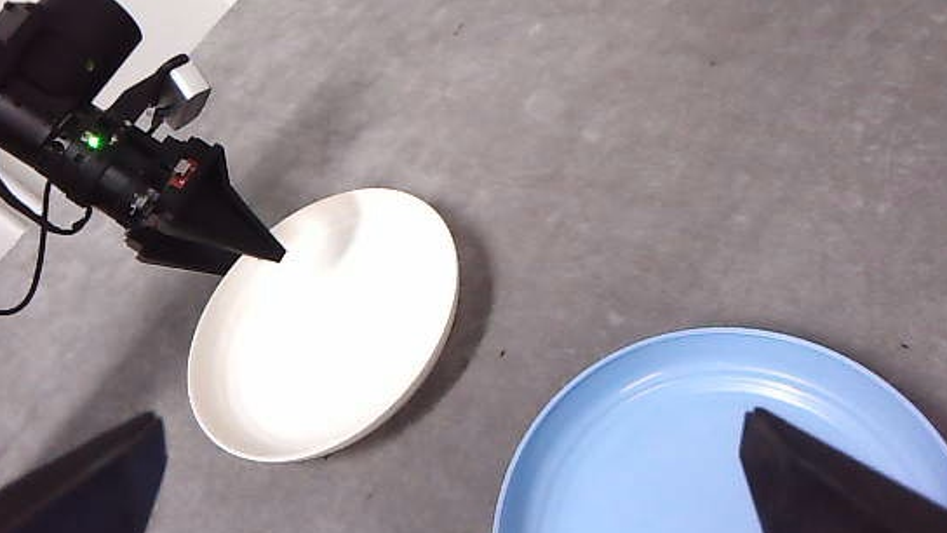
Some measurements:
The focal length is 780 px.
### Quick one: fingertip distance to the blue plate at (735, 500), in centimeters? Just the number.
27.5

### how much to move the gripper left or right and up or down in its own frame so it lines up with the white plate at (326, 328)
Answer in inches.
3.3 to the left, 6.5 down

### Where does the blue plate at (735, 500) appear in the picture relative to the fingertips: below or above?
below

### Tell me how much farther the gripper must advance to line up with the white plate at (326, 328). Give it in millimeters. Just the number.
357

